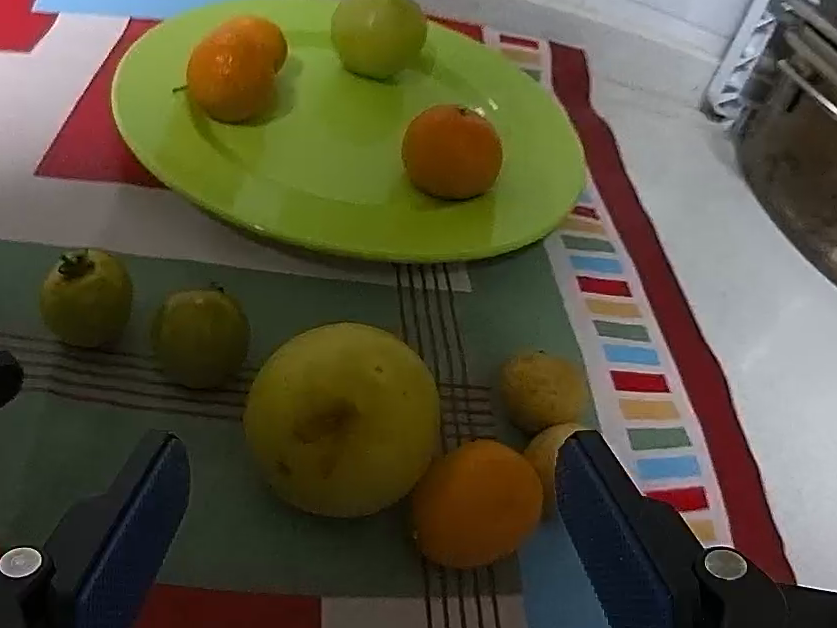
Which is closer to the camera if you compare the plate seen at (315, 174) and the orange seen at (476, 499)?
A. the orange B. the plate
A.

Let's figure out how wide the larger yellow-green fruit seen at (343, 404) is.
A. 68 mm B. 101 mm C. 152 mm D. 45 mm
D.

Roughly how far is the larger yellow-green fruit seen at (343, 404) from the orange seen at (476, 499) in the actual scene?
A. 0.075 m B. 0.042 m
B.

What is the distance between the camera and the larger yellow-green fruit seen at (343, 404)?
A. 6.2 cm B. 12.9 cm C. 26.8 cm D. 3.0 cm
B.

